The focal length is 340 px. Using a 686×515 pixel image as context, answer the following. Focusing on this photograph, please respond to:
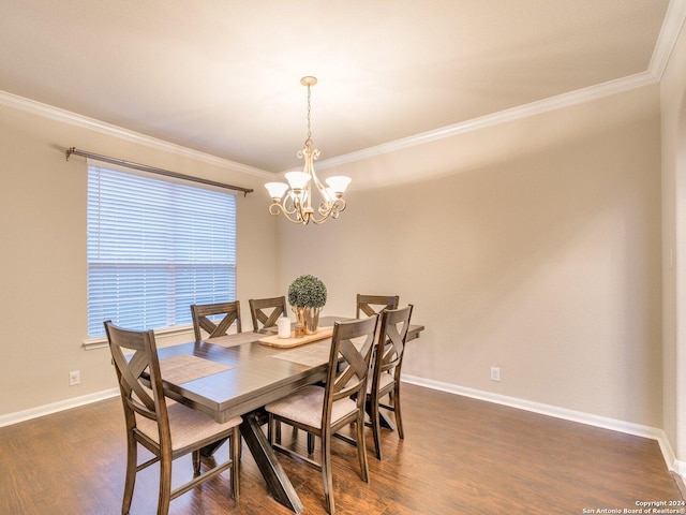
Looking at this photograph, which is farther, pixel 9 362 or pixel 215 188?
pixel 215 188

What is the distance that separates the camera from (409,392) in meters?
3.43

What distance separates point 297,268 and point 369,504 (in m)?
3.31

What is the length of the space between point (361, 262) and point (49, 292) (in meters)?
3.03

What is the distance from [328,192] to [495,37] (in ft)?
4.77

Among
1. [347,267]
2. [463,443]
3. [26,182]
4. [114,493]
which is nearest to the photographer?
[114,493]

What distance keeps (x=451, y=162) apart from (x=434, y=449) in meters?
2.59

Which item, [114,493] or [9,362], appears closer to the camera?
[114,493]

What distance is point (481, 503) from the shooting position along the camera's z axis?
1.81m

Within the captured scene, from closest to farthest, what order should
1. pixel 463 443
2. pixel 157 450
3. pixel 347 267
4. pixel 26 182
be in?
1. pixel 157 450
2. pixel 463 443
3. pixel 26 182
4. pixel 347 267

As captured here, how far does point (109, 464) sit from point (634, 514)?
9.88 ft

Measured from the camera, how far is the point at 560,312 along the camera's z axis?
2852 millimetres

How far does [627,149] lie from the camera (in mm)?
2596

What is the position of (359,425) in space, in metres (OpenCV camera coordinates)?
(0.10, 0.98, 2.00)

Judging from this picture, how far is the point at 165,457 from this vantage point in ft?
4.95

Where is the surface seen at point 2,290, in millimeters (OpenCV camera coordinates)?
(-2727, 262, 2732)

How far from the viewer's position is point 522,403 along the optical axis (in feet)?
9.89

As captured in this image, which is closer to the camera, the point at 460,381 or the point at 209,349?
the point at 209,349

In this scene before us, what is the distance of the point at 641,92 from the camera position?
2.55 meters

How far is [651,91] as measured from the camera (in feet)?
8.27

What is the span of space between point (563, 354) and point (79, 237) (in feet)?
14.4

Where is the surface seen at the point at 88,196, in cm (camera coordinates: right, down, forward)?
(-240, -57, 321)

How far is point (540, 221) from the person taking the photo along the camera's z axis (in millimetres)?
2953
